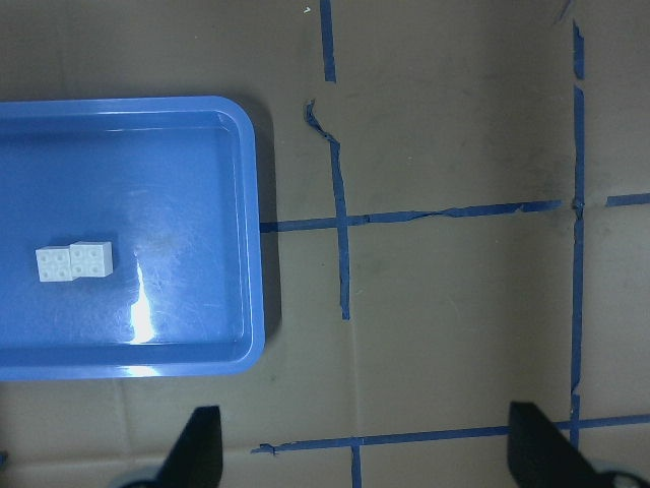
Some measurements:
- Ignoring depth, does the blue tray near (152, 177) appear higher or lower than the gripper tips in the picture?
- Higher.
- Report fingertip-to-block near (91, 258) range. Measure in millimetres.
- 383 mm.
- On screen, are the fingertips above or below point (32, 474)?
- Above.
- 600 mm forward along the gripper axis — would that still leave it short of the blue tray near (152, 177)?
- No.
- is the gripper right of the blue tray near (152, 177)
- Yes.
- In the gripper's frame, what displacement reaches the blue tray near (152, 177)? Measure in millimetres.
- Left: 184 mm, up: 95 mm and forward: 312 mm.
